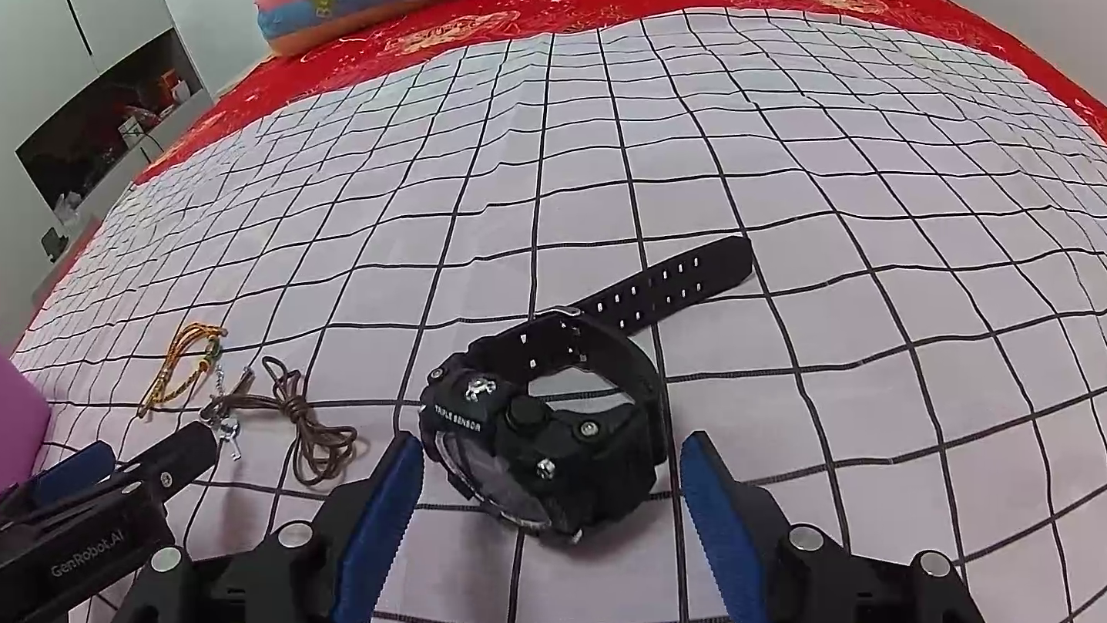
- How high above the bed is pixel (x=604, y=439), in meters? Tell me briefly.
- It's 0.040m up.
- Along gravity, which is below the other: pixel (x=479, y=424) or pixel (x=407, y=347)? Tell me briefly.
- Pixel (x=407, y=347) is lower.
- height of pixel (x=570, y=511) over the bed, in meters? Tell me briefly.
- Its height is 0.028m.
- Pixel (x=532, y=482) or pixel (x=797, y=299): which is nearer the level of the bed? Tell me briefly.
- It's pixel (x=797, y=299).
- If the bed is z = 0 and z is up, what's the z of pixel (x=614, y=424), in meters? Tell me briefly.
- Its height is 0.040m.
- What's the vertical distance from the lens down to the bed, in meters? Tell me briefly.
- The camera is at 0.133m.
